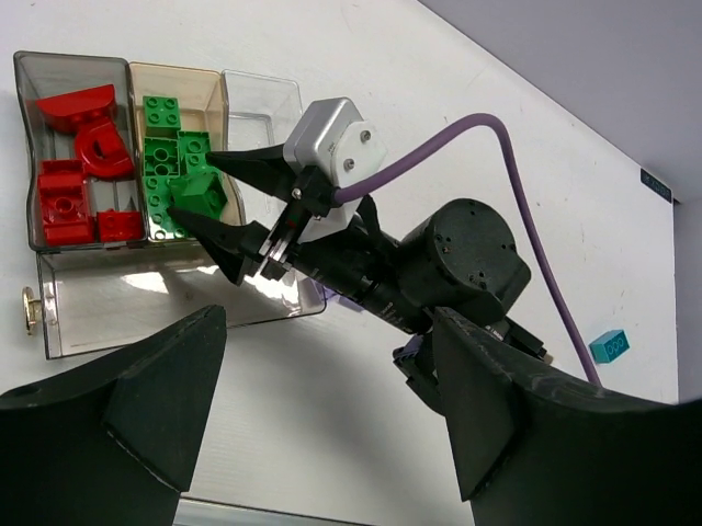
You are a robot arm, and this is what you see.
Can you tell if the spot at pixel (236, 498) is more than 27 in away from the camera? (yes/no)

no

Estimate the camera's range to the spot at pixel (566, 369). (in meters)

Roughly 0.636 m.

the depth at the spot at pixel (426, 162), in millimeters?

About 584 mm.

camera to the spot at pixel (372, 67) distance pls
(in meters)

Close to 0.573 m.

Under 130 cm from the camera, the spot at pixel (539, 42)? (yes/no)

yes

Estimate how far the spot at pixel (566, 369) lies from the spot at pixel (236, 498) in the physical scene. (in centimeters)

Estimated: 49.7 cm.

